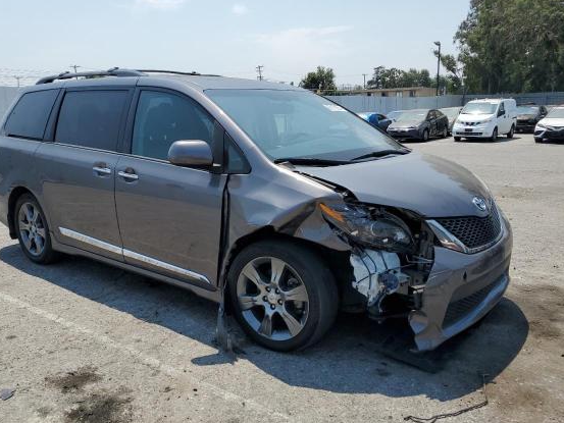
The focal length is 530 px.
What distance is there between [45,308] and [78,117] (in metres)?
1.77

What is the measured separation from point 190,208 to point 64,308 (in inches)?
61.8

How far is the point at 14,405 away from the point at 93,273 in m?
2.35

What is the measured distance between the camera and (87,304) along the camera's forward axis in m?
4.50

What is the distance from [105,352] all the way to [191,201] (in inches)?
47.9

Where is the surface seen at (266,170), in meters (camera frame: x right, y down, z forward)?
(-0.10, -0.27, 3.54)

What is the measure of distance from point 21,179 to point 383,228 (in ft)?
12.8

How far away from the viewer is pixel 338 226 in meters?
3.27

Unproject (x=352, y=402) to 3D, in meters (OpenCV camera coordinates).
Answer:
(0.41, 1.10, 3.01)

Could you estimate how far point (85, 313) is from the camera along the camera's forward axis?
4309mm

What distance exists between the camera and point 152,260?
4167 mm

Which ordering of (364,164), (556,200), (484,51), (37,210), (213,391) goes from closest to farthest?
(213,391), (364,164), (37,210), (556,200), (484,51)

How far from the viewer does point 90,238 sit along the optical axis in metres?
4.69

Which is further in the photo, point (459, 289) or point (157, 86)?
point (157, 86)

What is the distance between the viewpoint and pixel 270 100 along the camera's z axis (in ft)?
14.4

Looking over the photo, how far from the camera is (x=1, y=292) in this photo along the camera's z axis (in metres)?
4.82

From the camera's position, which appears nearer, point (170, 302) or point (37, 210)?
point (170, 302)

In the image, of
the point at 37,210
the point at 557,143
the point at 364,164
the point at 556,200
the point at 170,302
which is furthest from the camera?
the point at 557,143

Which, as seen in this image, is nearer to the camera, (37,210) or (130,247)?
(130,247)

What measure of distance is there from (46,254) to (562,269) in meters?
5.21

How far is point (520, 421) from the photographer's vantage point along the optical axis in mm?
2805

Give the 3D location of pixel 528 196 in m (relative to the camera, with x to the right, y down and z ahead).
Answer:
(4.39, -0.27, 9.43)

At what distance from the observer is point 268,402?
119 inches
